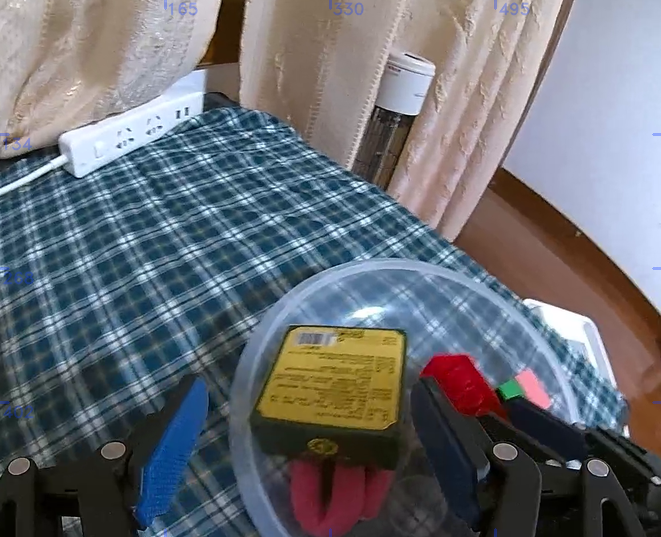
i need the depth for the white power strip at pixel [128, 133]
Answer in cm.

about 31.1 cm

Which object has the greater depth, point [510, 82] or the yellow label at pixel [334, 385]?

point [510, 82]

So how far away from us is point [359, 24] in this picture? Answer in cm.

about 39.5 cm

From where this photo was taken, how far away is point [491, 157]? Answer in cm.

about 123.7 cm

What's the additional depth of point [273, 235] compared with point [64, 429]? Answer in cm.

about 14.1 cm

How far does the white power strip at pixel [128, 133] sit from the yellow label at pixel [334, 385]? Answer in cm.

about 33.5 cm

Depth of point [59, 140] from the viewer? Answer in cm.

about 25.4 cm

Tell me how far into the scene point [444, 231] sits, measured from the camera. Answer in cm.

about 148.9 cm

